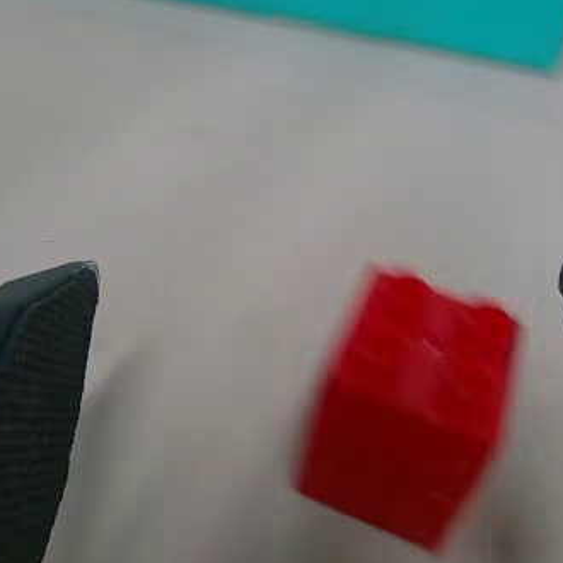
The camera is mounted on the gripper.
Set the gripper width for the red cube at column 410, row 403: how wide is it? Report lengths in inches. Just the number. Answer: 1.1
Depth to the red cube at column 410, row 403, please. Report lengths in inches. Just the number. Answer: 4.0
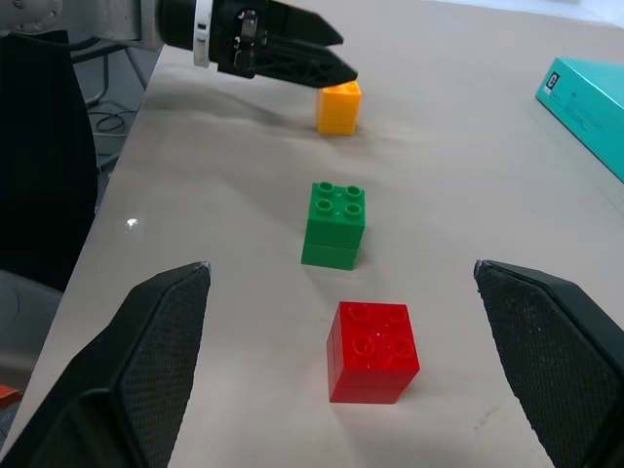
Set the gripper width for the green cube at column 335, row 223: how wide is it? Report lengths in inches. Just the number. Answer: 1.2
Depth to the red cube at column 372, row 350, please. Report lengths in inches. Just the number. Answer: 6.0
